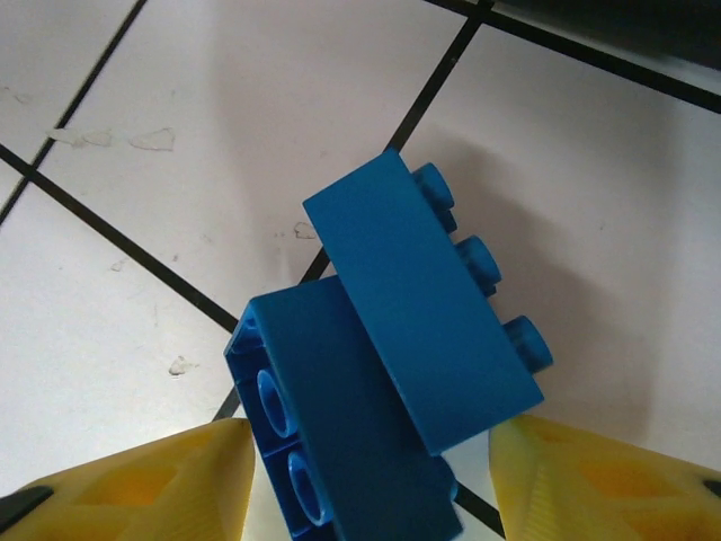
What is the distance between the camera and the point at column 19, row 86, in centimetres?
14.7 centimetres

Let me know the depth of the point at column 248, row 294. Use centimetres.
11.4 centimetres

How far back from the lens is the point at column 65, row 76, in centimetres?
14.2 centimetres

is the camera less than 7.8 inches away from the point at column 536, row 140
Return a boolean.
True

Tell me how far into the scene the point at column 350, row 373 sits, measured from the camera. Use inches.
2.9 inches

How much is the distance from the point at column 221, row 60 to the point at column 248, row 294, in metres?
0.070 metres

